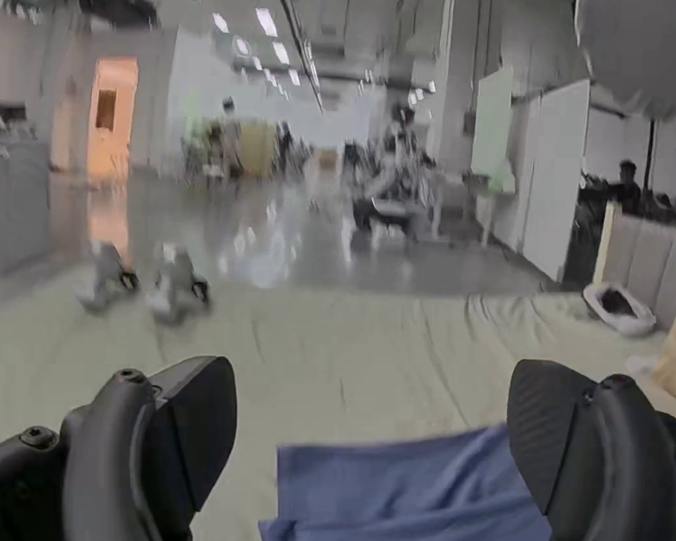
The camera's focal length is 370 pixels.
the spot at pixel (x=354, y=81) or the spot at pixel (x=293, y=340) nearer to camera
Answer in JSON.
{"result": "spot at pixel (x=293, y=340)"}

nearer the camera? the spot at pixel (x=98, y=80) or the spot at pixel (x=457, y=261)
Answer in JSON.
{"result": "spot at pixel (x=457, y=261)"}

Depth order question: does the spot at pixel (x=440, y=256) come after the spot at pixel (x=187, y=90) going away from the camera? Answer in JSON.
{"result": false}

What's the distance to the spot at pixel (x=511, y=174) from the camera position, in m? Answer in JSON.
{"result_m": 3.75}

